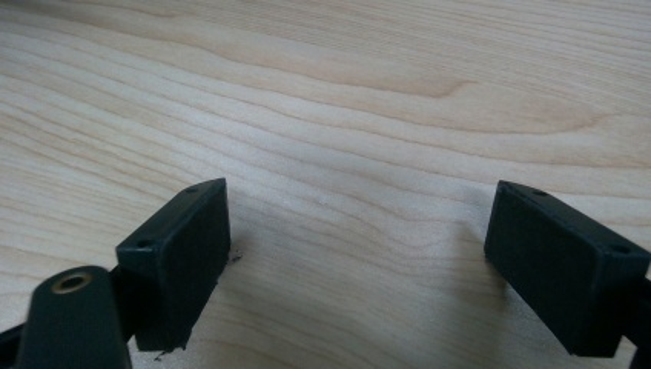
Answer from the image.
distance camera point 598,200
11.0cm.
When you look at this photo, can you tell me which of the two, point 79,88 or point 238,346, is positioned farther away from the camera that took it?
Point 79,88.
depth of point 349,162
11.7cm.
